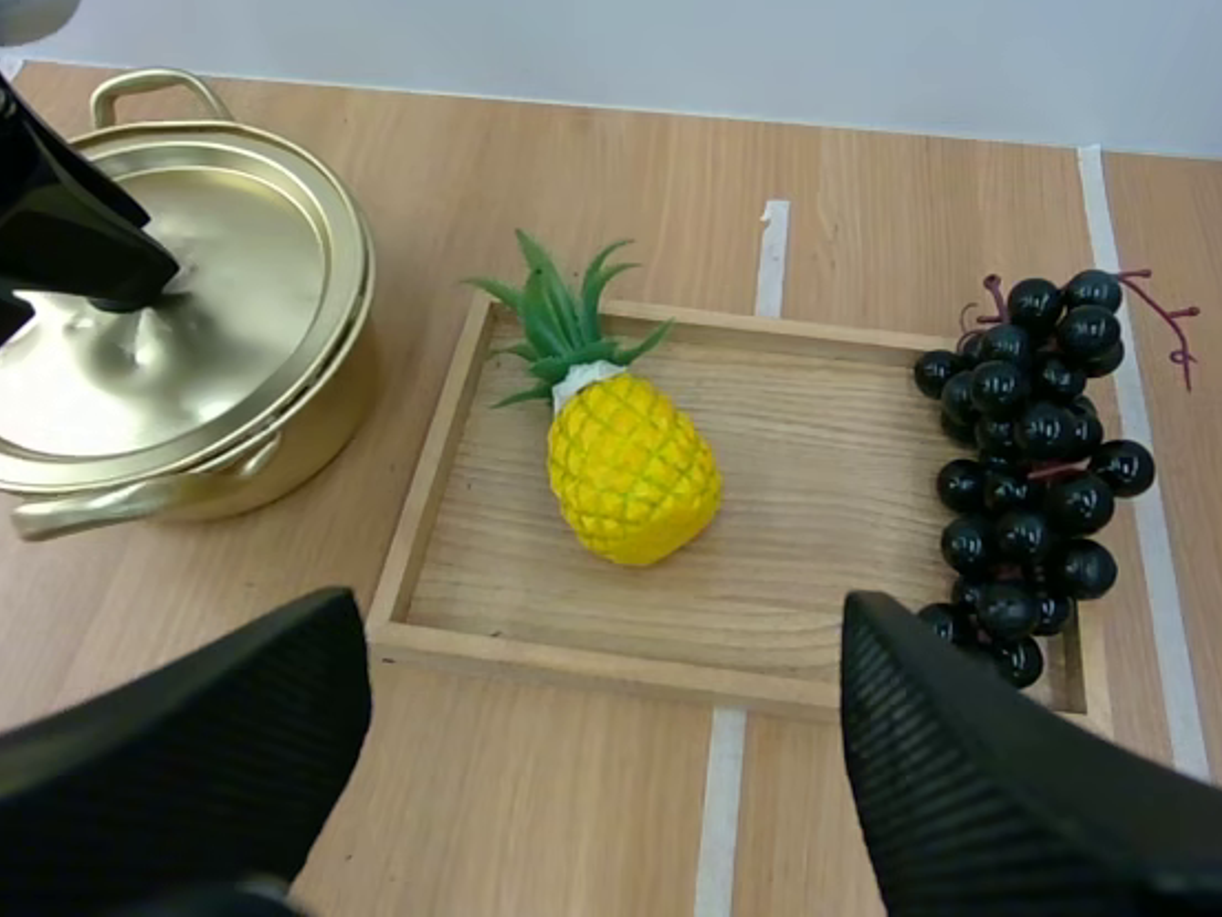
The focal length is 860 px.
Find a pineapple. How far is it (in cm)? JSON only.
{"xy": [633, 473], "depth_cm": 29.1}
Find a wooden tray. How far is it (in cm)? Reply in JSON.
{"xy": [818, 425], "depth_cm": 36.5}
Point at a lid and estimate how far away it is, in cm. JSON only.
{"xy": [102, 398], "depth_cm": 29.8}
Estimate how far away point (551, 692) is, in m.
0.317
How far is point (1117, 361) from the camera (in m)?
0.320
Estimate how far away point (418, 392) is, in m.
0.383
